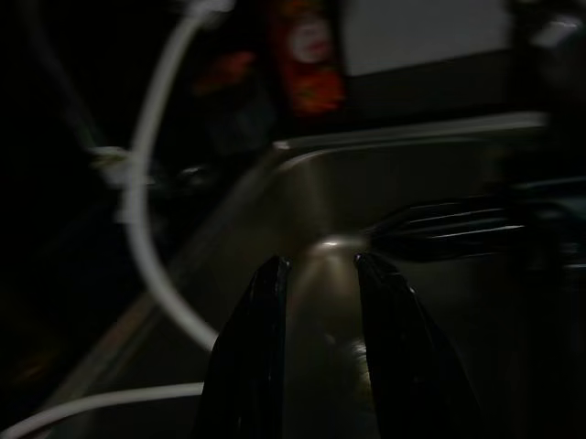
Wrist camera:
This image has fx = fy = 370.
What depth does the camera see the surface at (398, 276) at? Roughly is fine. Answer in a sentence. The surface at (398, 276) appears at a camera distance of 9 cm.
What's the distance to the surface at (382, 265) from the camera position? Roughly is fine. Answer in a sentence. Seen from the camera, the surface at (382, 265) lies at a depth of 10 cm.
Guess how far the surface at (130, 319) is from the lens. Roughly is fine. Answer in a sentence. The range from the camera to the surface at (130, 319) is 38 cm.
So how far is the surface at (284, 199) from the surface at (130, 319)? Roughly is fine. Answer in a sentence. A string stretched from the surface at (284, 199) to the surface at (130, 319) would measure 30 cm.
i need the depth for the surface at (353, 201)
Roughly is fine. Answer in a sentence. The z-distance from the camera to the surface at (353, 201) is 63 cm.
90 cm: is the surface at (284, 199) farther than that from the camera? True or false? false
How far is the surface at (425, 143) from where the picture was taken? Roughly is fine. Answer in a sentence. The distance from the camera to the surface at (425, 143) comes out to 54 cm.
